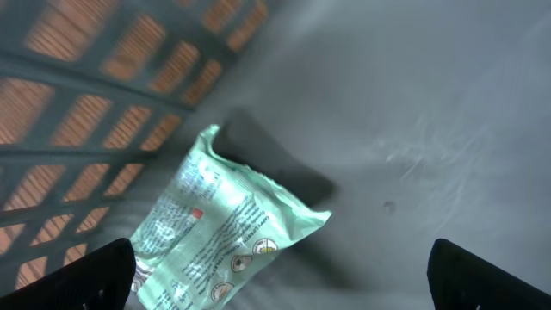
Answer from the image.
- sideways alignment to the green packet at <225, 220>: 3 centimeters to the left
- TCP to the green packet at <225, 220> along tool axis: 5 centimeters
